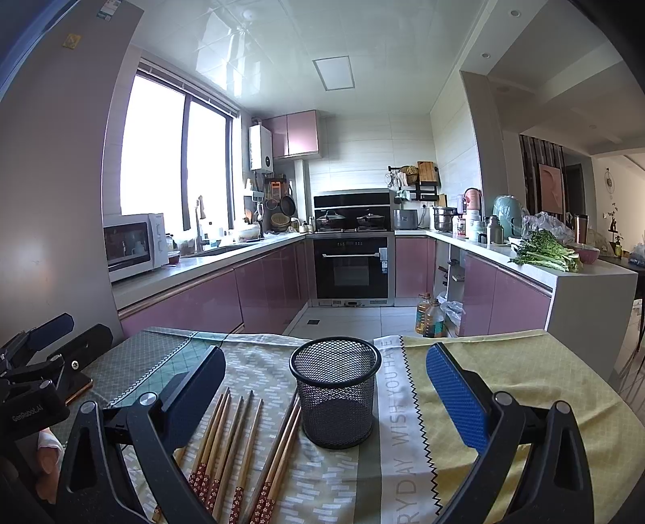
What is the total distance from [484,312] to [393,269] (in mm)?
1461

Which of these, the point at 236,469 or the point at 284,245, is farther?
the point at 284,245

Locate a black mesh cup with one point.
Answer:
(335, 396)

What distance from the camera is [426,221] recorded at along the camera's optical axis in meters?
2.685

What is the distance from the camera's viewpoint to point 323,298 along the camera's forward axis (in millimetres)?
2670

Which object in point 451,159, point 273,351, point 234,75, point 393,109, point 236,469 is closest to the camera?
point 236,469

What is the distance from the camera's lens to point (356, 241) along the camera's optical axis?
246.2 cm

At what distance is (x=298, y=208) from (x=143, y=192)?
1.990 m

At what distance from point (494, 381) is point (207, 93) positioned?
2.554 m

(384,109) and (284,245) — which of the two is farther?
(384,109)

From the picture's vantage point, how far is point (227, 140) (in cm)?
217.8

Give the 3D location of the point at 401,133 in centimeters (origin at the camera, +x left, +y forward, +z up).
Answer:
(-94.9, 255.9, 179.0)

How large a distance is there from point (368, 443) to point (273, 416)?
0.122 m

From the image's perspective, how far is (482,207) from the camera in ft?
4.992

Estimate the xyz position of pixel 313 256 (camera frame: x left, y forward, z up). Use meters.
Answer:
(0.111, 2.569, 0.230)

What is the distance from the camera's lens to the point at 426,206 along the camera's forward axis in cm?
269.4

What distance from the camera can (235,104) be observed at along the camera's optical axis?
1989 mm

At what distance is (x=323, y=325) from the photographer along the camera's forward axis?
7.294ft

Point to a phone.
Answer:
(79, 389)
